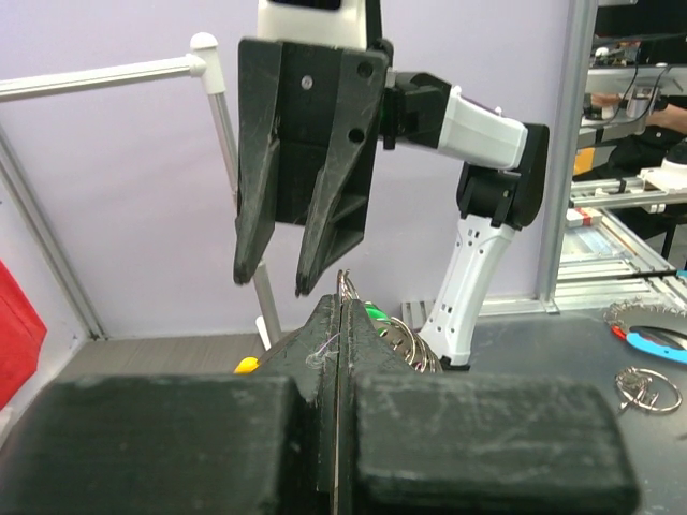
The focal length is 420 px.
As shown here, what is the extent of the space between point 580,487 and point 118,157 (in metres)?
0.889

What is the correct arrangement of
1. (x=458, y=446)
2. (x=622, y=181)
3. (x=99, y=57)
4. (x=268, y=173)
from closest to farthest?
(x=458, y=446), (x=268, y=173), (x=99, y=57), (x=622, y=181)

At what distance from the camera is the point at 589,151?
1597 mm

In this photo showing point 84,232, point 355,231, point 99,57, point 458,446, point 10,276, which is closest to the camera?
point 458,446

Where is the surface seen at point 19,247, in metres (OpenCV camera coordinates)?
(-0.631, -0.024, 0.809)

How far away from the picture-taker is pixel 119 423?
3.3 centimetres

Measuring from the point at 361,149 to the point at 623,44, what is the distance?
919 millimetres

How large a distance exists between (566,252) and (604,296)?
0.602ft

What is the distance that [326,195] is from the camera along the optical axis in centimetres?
19.5

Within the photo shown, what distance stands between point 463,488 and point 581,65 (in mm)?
773

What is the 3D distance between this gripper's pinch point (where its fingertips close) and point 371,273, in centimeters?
73.0

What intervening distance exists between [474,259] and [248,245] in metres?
0.404

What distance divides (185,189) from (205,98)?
0.586ft

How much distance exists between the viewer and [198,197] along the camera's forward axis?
809mm

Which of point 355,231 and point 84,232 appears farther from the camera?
point 84,232

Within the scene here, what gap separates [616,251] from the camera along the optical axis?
3.223 feet

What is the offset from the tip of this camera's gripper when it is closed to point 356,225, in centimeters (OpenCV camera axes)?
(1.0, -3.6, 9.5)

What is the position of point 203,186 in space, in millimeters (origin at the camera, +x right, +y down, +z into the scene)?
(-267, -139, 796)

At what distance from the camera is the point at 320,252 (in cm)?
19.4

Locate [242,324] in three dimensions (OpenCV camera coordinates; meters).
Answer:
(-0.230, 0.147, 0.948)

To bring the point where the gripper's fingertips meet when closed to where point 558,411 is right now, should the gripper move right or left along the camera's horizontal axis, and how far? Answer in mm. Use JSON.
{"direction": "right", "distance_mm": 20}

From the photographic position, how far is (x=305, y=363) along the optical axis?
88 mm

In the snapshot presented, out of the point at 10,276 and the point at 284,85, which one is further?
the point at 10,276

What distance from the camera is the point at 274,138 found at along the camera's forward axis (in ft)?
0.680

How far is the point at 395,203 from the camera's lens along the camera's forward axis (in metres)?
0.798

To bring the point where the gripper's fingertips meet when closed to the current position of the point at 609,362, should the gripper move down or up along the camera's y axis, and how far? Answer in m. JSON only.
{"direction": "down", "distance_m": 0.156}

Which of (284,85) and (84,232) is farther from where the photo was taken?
(84,232)
